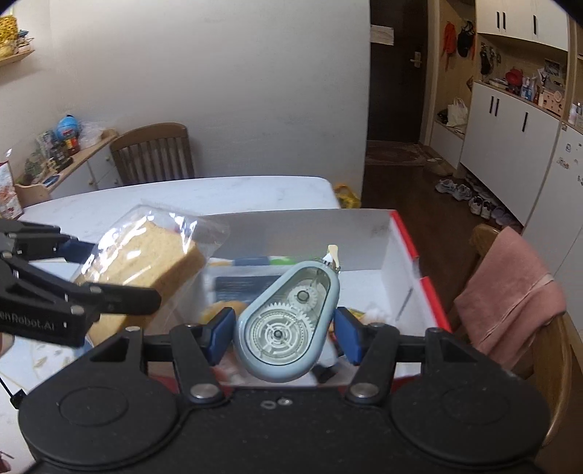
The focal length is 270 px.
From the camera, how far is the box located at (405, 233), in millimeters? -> I'd say 284 millimeters.
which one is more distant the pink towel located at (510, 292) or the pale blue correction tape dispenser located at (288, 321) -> I think the pink towel.
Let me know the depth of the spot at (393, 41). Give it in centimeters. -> Around 196.0 centimeters.
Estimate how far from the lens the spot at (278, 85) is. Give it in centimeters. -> About 105.2 centimeters from the camera.
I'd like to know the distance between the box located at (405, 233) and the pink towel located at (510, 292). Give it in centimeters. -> Approximately 27.5 centimeters.
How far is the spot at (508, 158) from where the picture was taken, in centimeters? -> That's 137.0 centimeters.
